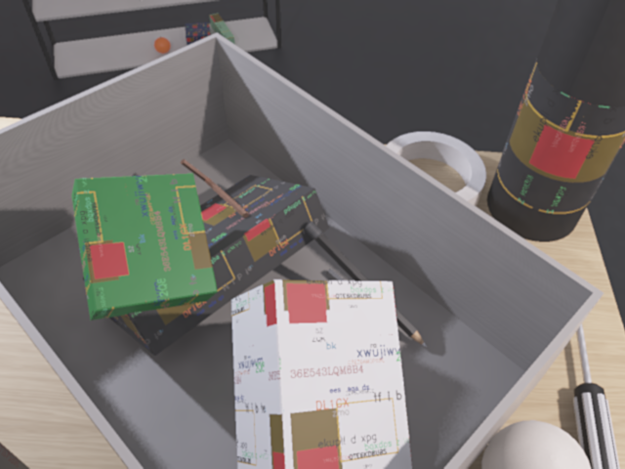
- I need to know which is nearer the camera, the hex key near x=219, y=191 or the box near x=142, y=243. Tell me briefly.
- Closer: the box
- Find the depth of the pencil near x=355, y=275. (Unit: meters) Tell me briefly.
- Somewhere near 0.439 m.
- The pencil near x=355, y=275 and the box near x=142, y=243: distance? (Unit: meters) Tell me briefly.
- Roughly 0.161 m in a straight line.
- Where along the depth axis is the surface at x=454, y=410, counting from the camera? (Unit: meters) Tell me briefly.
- 0.414 m from the camera.
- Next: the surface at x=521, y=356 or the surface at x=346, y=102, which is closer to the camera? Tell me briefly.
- The surface at x=521, y=356 is in front.
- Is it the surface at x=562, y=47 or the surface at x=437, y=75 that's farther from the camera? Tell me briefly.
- That's the surface at x=437, y=75.
